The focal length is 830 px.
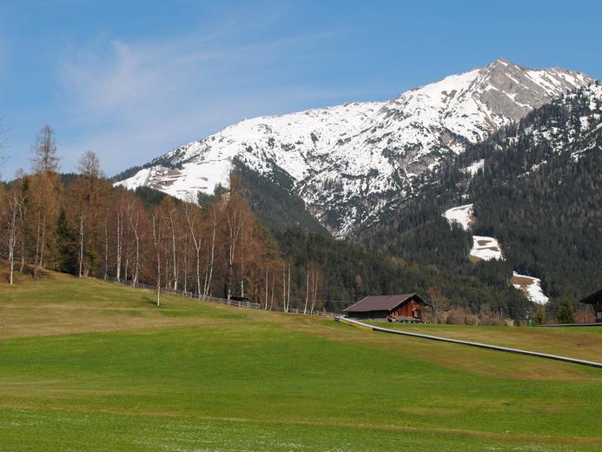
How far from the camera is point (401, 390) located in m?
62.7

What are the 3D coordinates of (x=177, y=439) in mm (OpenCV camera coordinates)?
(-5788, 10033, 39353)

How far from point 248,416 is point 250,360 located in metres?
28.3

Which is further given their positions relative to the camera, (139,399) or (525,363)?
(525,363)

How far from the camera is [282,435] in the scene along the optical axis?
139 feet

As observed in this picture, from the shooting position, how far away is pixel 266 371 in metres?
72.5

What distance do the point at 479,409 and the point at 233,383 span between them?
21.0m

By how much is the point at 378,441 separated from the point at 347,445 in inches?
89.5

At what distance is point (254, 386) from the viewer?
64.4m

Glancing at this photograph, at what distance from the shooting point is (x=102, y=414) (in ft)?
154

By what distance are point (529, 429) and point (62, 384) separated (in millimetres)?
34815

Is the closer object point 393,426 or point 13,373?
point 393,426

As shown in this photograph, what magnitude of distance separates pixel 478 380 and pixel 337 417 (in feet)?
75.2

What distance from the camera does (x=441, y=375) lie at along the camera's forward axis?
7215cm

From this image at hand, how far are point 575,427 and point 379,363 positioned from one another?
3126cm

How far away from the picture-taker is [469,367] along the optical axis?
249 ft

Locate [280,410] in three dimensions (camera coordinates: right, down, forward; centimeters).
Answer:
(-129, 1155, 5204)

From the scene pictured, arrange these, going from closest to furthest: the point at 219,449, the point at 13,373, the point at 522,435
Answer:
the point at 219,449
the point at 522,435
the point at 13,373

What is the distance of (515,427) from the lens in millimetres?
47521

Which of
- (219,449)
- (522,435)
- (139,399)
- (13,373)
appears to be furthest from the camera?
(13,373)

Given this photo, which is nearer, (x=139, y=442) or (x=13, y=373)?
(x=139, y=442)

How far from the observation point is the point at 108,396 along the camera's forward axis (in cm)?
5546

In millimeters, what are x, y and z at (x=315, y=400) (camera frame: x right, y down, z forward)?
(1031, 11935, 56865)
